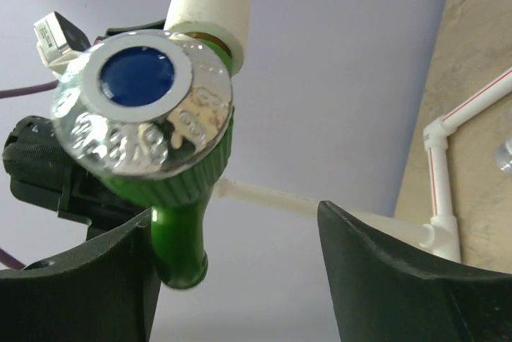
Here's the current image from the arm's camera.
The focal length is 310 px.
**Would a move to the left bring the gripper in line with the embossed chrome cap?**
Yes

